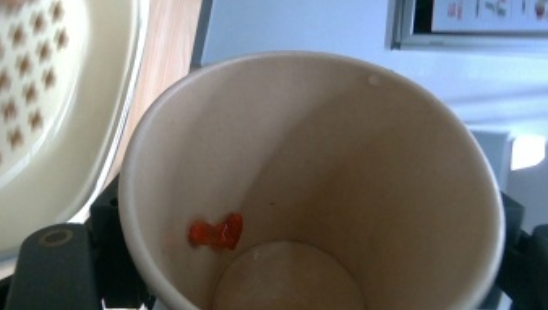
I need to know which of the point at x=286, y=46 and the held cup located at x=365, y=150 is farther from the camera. point at x=286, y=46
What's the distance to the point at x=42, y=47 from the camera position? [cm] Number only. 13.7
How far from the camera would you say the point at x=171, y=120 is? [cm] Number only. 8.3
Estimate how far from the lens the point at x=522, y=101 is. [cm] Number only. 151.5
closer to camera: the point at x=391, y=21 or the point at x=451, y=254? point at x=451, y=254
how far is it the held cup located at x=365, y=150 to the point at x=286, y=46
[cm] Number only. 149.5
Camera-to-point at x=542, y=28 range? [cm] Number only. 131.6
